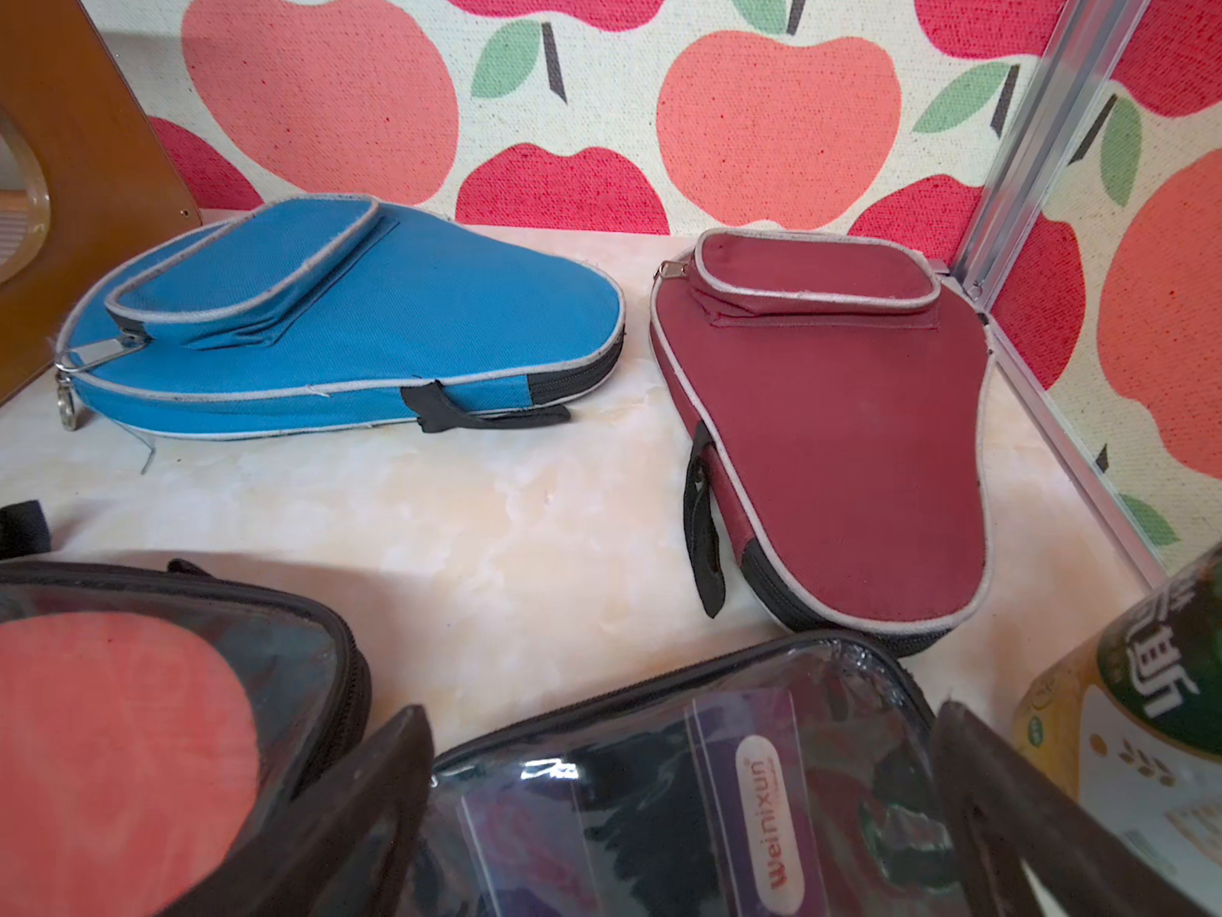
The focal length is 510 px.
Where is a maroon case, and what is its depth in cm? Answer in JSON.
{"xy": [822, 358], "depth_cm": 26.7}
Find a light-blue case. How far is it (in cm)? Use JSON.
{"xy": [324, 313], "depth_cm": 25.6}
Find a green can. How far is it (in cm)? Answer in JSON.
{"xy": [1215, 727], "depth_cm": 11.2}
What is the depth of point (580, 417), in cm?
27.7
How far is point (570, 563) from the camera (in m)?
0.22
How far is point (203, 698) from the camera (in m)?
0.15
